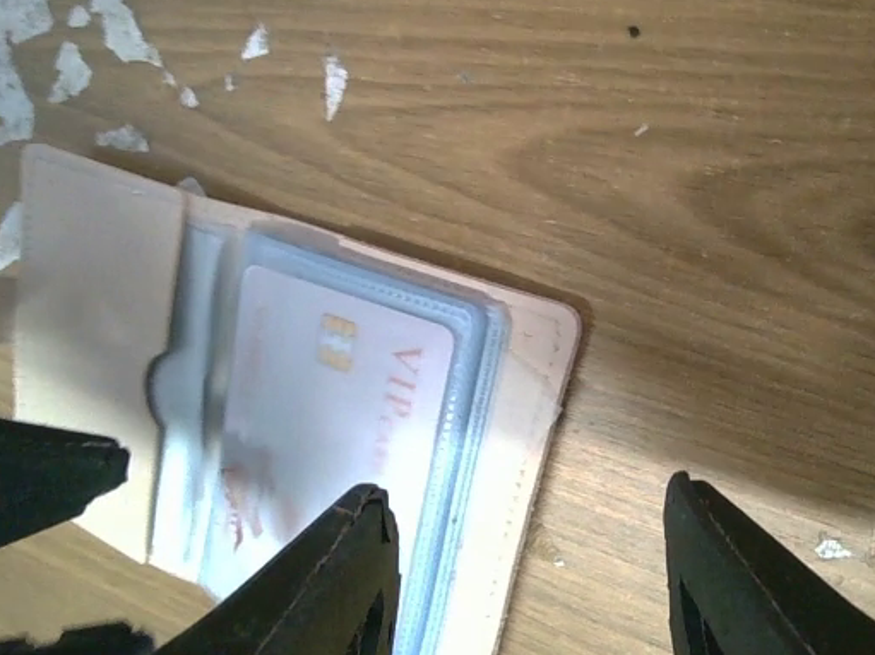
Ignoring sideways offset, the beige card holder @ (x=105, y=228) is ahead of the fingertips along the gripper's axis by 98 mm.
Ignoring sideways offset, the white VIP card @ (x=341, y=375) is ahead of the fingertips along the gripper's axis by 55 mm.
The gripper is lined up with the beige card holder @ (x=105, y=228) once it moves 115 mm to the left and 8 mm up.
